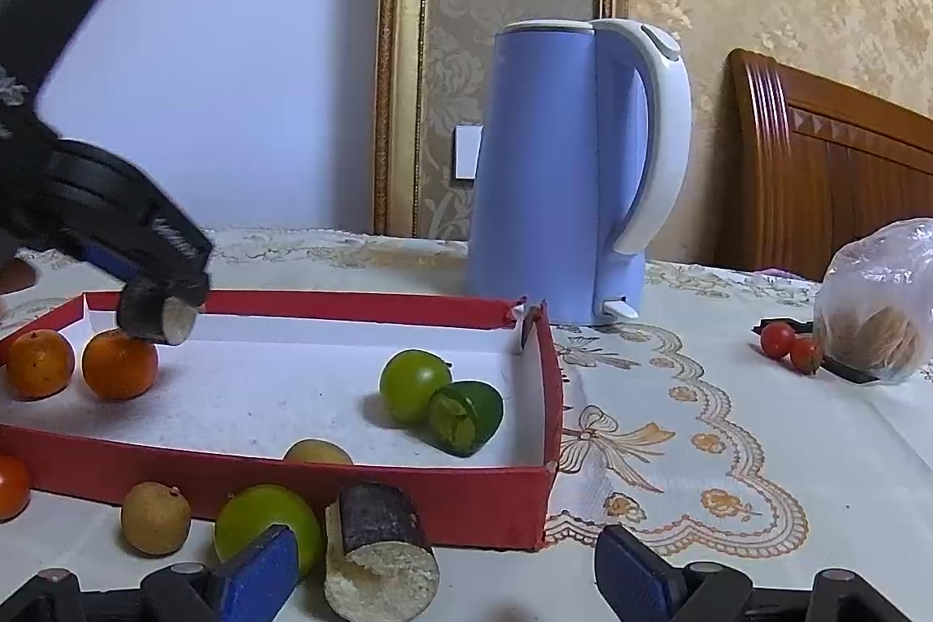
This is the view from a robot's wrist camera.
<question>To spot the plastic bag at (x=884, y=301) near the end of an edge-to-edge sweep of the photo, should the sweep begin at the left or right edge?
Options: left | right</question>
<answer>left</answer>
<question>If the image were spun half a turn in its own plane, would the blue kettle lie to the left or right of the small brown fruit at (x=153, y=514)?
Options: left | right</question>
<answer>left</answer>
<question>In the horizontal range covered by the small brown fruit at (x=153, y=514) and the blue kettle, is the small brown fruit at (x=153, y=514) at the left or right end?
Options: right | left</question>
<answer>left</answer>
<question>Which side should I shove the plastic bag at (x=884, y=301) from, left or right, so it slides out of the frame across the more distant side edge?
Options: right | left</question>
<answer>right</answer>
